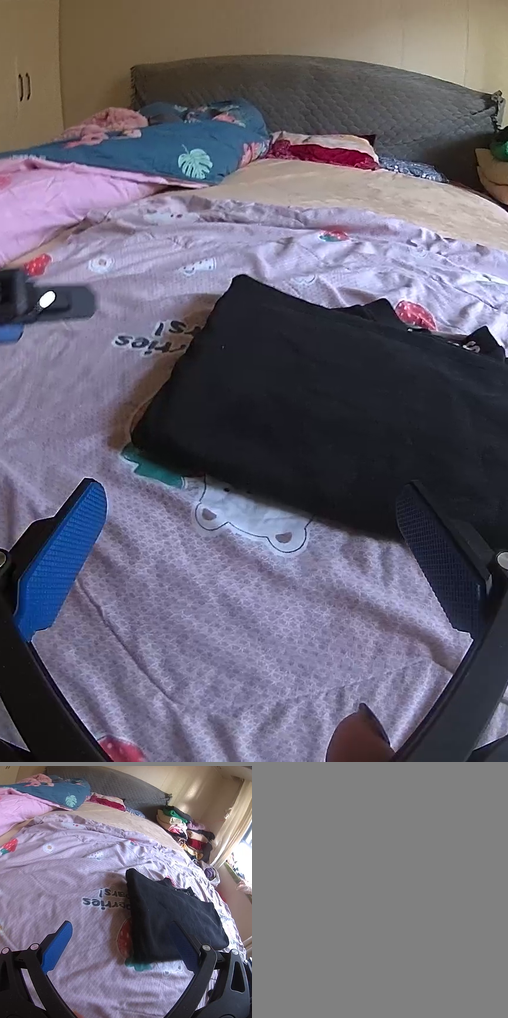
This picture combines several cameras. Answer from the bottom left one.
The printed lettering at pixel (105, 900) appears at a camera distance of 24.9 centimetres.
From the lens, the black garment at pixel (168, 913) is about 26.7 centimetres away.
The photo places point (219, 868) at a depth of 154.1 centimetres.
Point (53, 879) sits 21.4 centimetres from the camera.
